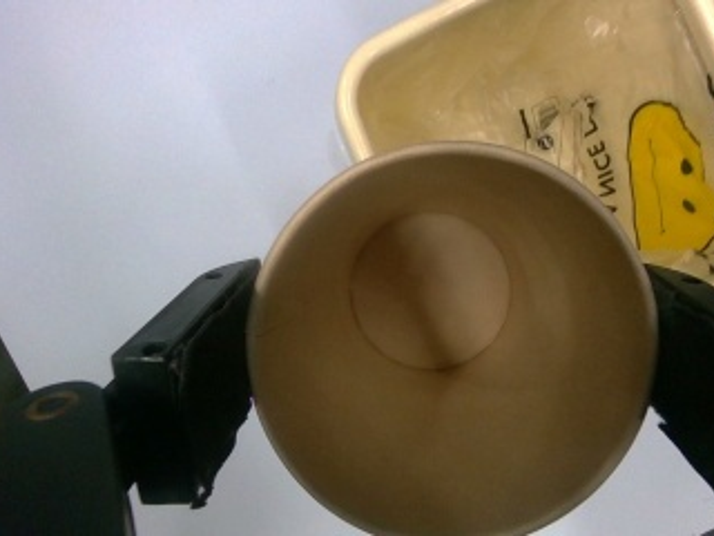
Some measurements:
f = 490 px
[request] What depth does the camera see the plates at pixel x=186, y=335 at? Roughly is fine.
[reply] No plates in view, so I can't say.
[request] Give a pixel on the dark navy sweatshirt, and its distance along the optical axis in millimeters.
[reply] I can't see the dark navy sweatshirt here.
[request] Let me check the distance from the brown paper cup at pixel x=454, y=336 to pixel x=99, y=340. Roughly is fine.
[reply] Around 276 mm
